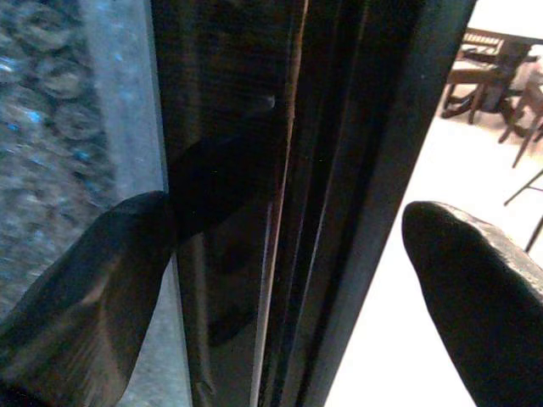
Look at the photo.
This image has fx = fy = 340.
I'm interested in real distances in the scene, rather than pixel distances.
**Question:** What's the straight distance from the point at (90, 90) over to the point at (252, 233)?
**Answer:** 5 centimetres

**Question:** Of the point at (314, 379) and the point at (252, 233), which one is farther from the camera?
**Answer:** the point at (314, 379)

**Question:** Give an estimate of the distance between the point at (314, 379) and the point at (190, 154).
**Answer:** 11 centimetres

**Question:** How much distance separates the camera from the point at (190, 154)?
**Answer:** 8 centimetres

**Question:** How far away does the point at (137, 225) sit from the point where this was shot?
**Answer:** 7 centimetres

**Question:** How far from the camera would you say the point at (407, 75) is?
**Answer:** 7 centimetres

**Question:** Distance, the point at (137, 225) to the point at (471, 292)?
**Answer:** 7 centimetres

